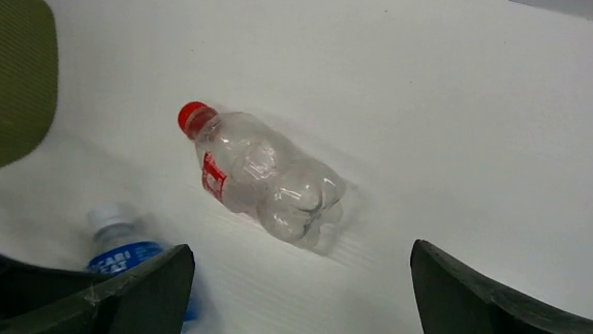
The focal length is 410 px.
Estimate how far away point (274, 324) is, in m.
0.306
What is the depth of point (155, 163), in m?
0.361
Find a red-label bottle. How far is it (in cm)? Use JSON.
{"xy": [262, 179], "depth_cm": 26.8}
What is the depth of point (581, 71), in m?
0.294
